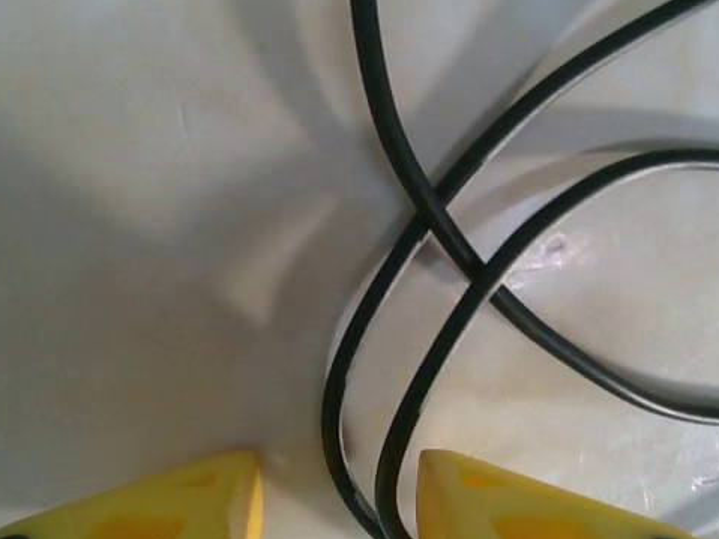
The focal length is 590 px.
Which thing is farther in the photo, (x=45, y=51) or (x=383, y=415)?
(x=383, y=415)

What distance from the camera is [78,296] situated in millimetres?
78

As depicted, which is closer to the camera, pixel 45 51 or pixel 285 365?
pixel 45 51

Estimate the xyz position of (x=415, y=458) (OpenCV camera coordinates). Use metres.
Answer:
(0.009, 0.031, 0.099)

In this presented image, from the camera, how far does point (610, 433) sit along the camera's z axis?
106 mm

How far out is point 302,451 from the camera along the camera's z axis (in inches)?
3.68

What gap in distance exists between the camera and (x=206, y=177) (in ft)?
0.252

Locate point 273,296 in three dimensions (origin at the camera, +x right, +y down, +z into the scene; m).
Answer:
(-0.012, 0.004, 0.084)

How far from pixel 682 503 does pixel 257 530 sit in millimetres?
82

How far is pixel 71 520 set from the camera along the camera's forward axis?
0.067 metres

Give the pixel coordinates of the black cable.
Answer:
[442,222]

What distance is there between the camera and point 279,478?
94mm

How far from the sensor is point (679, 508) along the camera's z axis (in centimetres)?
11.6

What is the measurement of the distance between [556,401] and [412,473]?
0.027 metres

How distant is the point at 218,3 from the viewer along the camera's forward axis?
0.070m

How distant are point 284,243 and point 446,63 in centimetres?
3.3
